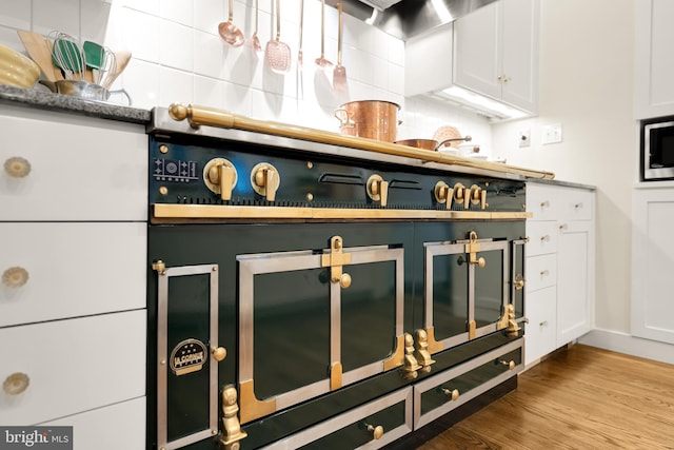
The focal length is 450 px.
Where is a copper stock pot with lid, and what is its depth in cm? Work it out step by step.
Location: (370, 119)
Edges: (335, 116), (401, 122)
Span in pixels = sqrt((401 - 335)^2 + (122 - 116)^2) = 66 px
Actual span: about 30.3 cm
Distance from the camera = focal length * actual span / span in pixels = 450 * 30.3 / 66 = 206.6 cm
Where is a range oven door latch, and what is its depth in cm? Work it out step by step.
Location: (337, 261)
Edges: (333, 236), (341, 287)
Span in pixels = sqrt((341 - 333)^2 + (287 - 236)^2) = 52 px
Actual span: about 16.0 cm
Distance from the camera = focal length * actual span / span in pixels = 450 * 16.0 / 52 = 138.5 cm
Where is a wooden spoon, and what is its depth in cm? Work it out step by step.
Location: (40, 54)
Edges: (22, 30), (57, 80)
Span in pixels = sqrt((57 - 22)^2 + (80 - 30)^2) = 61 px
Actual span: about 19.4 cm
Distance from the camera = focal length * actual span / span in pixels = 450 * 19.4 / 61 = 143.1 cm
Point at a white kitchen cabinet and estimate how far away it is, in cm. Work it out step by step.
Location: (558, 266)
Edges: (552, 350), (562, 186)
Span in pixels = sqrt((562 - 552)^2 + (350 - 186)^2) = 164 px
Actual span: about 95.2 cm
Distance from the camera = focal length * actual span / span in pixels = 450 * 95.2 / 164 = 261.2 cm
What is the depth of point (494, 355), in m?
2.06
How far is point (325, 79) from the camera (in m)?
2.29
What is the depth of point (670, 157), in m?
2.74
